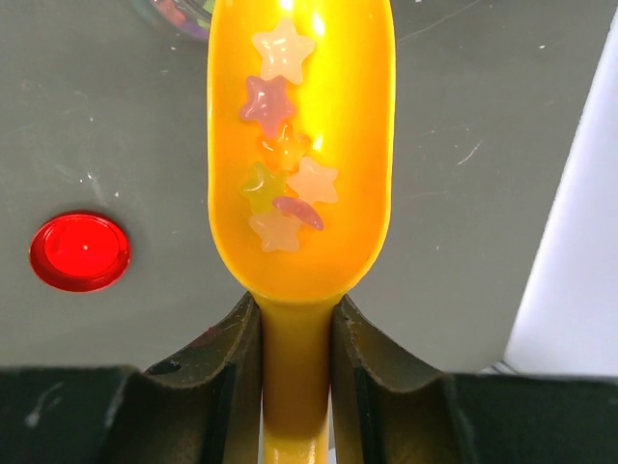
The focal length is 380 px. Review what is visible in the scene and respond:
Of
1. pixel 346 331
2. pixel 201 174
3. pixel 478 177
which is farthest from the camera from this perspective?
pixel 478 177

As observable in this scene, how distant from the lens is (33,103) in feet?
0.77

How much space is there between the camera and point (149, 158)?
10.99 inches

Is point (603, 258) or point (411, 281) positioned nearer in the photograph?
point (411, 281)

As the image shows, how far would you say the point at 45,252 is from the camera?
0.893 ft

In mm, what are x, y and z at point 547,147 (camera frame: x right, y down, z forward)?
(314, -115, 492)

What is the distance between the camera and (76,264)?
28.5 cm

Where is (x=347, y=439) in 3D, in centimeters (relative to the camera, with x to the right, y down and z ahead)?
(0.8, 4.5, 8.3)

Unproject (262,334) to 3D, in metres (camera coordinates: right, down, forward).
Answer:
(-0.014, 0.030, 0.115)

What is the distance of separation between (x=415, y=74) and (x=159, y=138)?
0.777 feet

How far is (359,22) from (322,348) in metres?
0.10

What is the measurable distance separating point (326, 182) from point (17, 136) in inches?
9.20

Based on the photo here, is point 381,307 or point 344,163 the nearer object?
point 344,163

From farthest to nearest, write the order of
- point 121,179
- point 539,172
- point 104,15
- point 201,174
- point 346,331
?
point 539,172, point 201,174, point 121,179, point 104,15, point 346,331

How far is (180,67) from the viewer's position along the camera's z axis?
263mm

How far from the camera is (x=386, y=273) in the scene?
1.485 feet

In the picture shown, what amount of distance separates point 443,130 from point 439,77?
0.183 feet

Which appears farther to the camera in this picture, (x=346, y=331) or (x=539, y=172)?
(x=539, y=172)

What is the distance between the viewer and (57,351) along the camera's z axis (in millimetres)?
311

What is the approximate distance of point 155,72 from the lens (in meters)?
0.26

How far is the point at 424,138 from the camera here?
1.281 ft

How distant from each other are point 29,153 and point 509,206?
0.52 meters

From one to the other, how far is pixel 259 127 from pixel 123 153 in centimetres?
20.1
